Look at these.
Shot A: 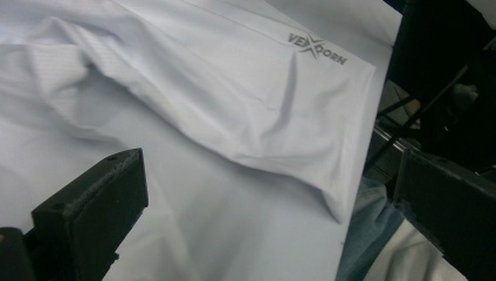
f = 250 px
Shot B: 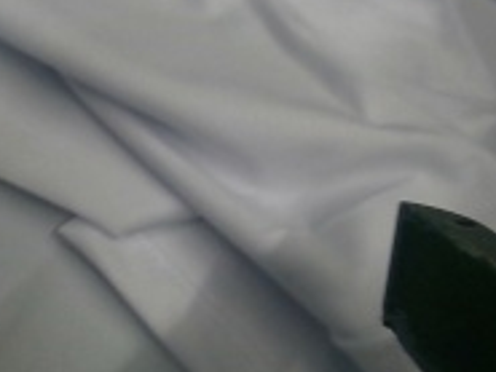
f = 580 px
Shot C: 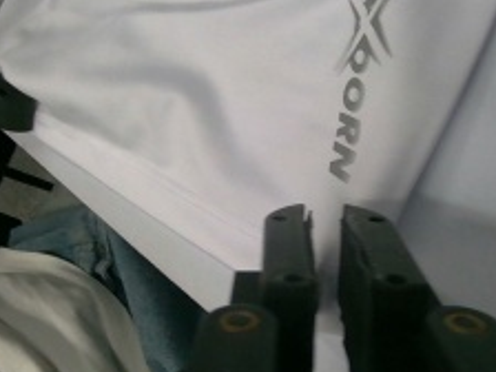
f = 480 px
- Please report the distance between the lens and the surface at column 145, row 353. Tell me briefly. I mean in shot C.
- Maybe 28 centimeters.
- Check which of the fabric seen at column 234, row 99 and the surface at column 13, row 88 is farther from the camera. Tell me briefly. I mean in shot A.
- The fabric seen at column 234, row 99 is farther.
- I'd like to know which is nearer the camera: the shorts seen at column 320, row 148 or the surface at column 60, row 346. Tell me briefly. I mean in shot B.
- Closer: the surface at column 60, row 346
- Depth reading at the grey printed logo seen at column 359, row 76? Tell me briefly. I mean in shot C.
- Looks like 13 centimeters.
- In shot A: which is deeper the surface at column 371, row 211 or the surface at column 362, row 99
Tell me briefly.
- The farther one is the surface at column 371, row 211.
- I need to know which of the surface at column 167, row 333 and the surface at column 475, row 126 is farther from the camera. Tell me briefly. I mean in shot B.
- The surface at column 475, row 126 lies farther out.
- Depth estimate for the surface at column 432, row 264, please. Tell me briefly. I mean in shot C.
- It's about 11 centimeters away.
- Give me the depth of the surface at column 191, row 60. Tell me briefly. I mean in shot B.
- 15 centimeters or so.
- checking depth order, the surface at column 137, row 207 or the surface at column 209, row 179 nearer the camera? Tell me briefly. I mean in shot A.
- The surface at column 137, row 207.
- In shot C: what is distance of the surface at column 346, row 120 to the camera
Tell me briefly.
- 12 centimeters from the camera.
